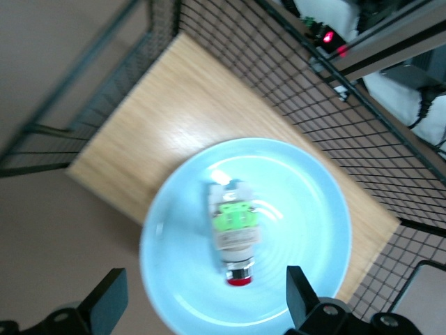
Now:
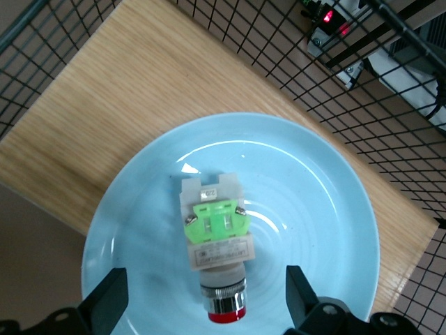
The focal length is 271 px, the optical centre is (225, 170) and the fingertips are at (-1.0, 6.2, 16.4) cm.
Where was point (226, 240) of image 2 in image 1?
[241, 229]
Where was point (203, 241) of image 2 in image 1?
[225, 230]
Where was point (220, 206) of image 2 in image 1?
[238, 205]
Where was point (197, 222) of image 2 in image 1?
[221, 216]
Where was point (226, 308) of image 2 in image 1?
[239, 276]
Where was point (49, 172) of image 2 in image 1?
[114, 176]
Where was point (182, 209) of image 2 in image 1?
[210, 206]
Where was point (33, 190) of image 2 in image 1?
[102, 189]
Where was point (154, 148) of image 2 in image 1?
[191, 163]
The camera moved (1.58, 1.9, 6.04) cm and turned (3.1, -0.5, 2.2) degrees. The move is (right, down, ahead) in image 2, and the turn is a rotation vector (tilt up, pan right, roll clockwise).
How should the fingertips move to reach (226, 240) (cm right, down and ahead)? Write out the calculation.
Match in image 1: (241, 229)
Lens distortion: small
Corrected for the turn = (241, 229) rotated by (-3.1, 0.5, -2.2) degrees = (246, 244)
Parallax in x = 246 - 226 = 20 px
Pixels from centre = 246 - 225 = 21 px
Depth = (focal length × move right - pixels from centre × move ahead) / parallax = (271 × 1.58 - 21 × 6.04) / 20 = (428.18 - 126.84) / 20 = 301.34 / 20 = 15.1 cm
Right of the camera = (x - centre x) × depth / focal length = (226 - 225) × 15.1 / 271 = 0.1 cm
Down from the camera = (y - centre y) × depth / focal length = (240 - 170) × 15.1 / 271 = 3.9 cm
Offset = (right, down, depth) - fingertips = (0.1, 3.9, 15.1) - (-1.0, 6.2, 16.4) = (1.1, -2.3, -1.3) cm
Between the fingers? no
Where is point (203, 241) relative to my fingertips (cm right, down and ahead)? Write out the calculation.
Match in image 1: (225, 230)
Lens distortion: small
Corrected for the turn = (225, 230) rotated by (-3.1, 0.5, -2.2) degrees = (230, 245)
Parallax in x = 230 - 203 = 27 px
Pixels from centre = 230 - 225 = 5 px
Depth = (focal length × move right - pixels from centre × move ahead) / parallax = (271 × 1.58 - 5 × 6.04) / 27 = (428.18 - 30.2) / 27 = 397.98 / 27 = 14.7 cm
Right of the camera = (x - centre x) × depth / focal length = (203 - 225) × 14.7 / 271 = -1.2 cm
Down from the camera = (y - centre y) × depth / focal length = (241 - 170) × 14.7 / 271 = 3.9 cm
Offset = (right, down, depth) - fingertips = (-1.2, 3.9, 14.7) - (-1.0, 6.2, 16.4) = (-0.2, -2.3, -1.7) cm
Between the fingers? no
